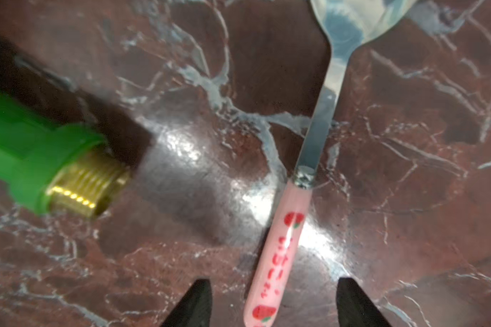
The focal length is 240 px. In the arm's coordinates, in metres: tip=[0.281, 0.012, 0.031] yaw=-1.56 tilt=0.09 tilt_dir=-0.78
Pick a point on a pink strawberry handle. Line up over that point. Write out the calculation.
Pink strawberry handle: at (268, 286)
Spot straight below the gripper: (273, 275)
Gap right in the picture ~ -0.002 m
Gap up in the picture ~ -0.006 m
Picture right, in the arm's axes = (cos(yaw), sin(yaw)) = (cos(-1.56), sin(-1.56)) = (0.011, -1.000)
Picture up, in the arm's axes = (-sin(yaw), cos(yaw)) = (1.000, 0.011)
Move = gap right * picture right + gap up * picture up = -0.002 * (0.011, -1.000) + (-0.006) * (1.000, 0.011) = (-0.006, 0.002) m
Target = tip + move = (0.281, 0.012) + (-0.006, 0.002) = (0.275, 0.014) m
Distance to move = sqrt((-0.006)**2 + 0.002**2) = 0.006 m
Lined up before the move (within 0.02 m)? 0.006 < 0.02, so yes
